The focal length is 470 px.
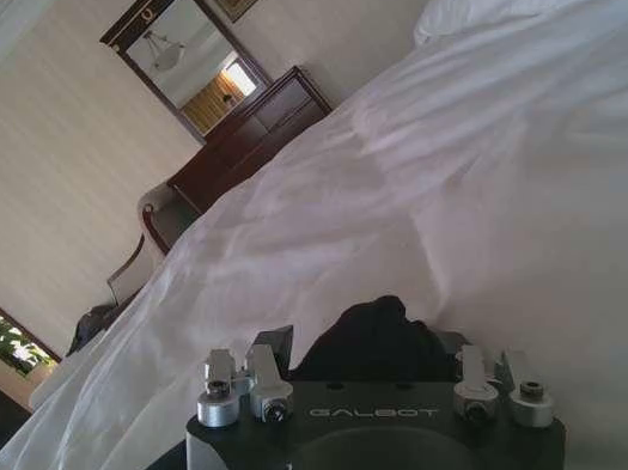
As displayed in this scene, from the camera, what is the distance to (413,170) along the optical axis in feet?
1.374

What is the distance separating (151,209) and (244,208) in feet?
7.123

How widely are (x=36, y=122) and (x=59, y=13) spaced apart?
0.799 metres

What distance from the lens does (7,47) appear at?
11.039 feet

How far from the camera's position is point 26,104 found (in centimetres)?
351.0

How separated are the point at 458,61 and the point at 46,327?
443.2 cm

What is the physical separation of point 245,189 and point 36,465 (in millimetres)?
810

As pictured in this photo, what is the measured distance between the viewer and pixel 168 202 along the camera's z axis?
122.90 inches

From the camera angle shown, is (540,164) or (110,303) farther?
(110,303)

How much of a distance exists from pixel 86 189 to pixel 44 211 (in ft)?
1.325

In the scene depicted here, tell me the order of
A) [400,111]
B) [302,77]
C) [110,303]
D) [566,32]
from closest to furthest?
1. [566,32]
2. [400,111]
3. [302,77]
4. [110,303]

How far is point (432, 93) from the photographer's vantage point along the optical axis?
1.828 ft

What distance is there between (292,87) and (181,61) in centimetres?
93.8

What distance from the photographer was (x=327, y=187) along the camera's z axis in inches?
22.58

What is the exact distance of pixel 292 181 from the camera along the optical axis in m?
0.773

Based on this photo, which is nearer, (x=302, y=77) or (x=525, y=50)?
(x=525, y=50)

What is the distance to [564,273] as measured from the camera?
0.534ft

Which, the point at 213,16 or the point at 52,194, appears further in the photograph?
the point at 52,194

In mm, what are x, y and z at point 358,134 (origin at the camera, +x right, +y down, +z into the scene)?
(70, -158, 735)

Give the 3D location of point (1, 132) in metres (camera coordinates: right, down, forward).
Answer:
(-2.327, -0.769, 3.587)

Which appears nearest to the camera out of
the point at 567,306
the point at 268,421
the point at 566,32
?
the point at 268,421

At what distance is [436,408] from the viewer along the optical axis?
0.122 metres

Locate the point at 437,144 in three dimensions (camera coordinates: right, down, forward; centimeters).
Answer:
(11.2, -8.3, 42.2)
